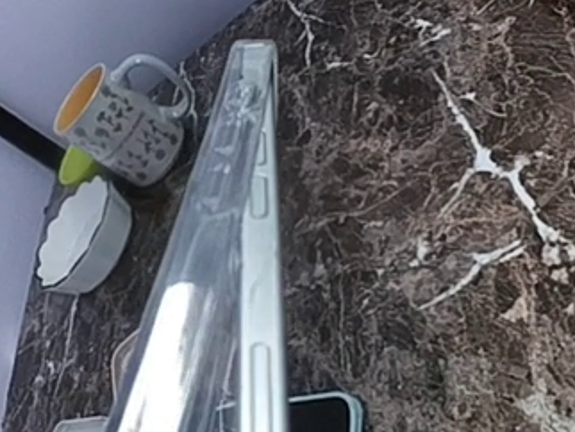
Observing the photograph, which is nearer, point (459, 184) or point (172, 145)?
point (459, 184)

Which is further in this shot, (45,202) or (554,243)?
(45,202)

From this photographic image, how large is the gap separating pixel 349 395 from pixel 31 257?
647mm

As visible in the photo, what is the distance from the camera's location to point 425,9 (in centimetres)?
47.8

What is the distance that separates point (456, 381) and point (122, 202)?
1.414 ft

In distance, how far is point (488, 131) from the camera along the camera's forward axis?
1.224ft

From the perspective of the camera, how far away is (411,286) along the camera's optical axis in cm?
35.8

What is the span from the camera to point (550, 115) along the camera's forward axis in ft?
1.13

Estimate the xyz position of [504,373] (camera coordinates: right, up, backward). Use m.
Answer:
(0.109, -0.080, -0.290)

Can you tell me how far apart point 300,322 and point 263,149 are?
29.2 centimetres

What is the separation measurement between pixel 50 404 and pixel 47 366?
5.4 centimetres

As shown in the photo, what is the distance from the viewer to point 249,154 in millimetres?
126

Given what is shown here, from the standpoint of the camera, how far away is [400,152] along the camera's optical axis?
0.42 m

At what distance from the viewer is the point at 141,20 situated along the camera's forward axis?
812 millimetres

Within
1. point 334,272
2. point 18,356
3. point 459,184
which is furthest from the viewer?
point 18,356

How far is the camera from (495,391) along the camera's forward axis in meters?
0.29

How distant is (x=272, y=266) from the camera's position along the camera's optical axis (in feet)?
0.34

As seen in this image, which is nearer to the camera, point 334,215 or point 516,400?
point 516,400

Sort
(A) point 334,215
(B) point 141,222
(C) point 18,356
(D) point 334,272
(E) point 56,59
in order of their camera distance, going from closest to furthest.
(D) point 334,272, (A) point 334,215, (B) point 141,222, (C) point 18,356, (E) point 56,59

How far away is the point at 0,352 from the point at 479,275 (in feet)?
2.08

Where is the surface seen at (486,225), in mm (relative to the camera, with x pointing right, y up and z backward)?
(115, -6, -342)

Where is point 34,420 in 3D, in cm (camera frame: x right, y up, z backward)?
(-26.3, -21.8, -58.4)

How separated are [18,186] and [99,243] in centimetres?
37.6
